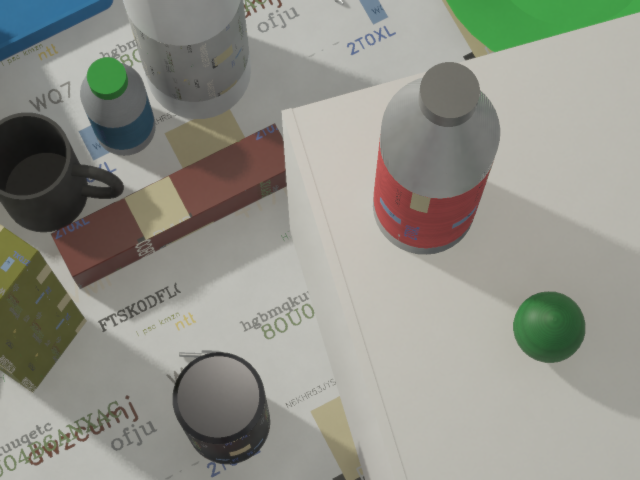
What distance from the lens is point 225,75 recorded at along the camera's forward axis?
118.0cm

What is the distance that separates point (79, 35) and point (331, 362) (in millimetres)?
356

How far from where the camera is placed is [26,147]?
1215 millimetres

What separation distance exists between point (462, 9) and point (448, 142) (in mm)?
510

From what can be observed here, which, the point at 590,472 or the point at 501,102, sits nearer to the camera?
the point at 590,472

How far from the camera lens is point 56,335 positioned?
45.20 inches

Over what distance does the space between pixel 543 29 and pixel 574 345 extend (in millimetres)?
453

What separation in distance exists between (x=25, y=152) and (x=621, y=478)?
22.68 inches

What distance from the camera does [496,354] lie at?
2.987ft

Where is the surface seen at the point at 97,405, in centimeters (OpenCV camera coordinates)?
(-17.5, 13.1, 118.3)

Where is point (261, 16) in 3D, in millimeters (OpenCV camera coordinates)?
(-50, -190, 1273)

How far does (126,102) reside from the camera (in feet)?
3.79

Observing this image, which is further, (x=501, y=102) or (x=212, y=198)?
(x=212, y=198)

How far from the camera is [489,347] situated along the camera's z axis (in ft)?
2.99

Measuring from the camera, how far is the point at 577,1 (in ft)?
4.17

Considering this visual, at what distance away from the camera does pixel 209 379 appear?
1065mm

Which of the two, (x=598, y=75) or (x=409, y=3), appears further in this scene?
(x=409, y=3)

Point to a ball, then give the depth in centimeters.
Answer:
(549, 327), 87.2 centimeters
